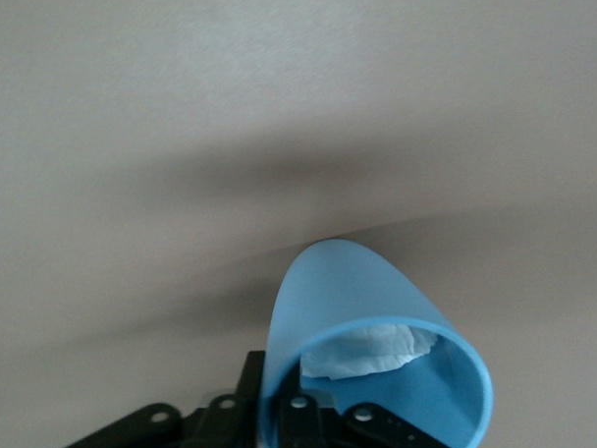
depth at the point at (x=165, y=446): 4.1 in.
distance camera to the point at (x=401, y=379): 7.2 in.
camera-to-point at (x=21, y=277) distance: 8.6 in.
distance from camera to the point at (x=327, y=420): 4.5 in.
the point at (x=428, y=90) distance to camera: 7.6 in.
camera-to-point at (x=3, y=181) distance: 7.9 in.
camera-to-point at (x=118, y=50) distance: 7.2 in.
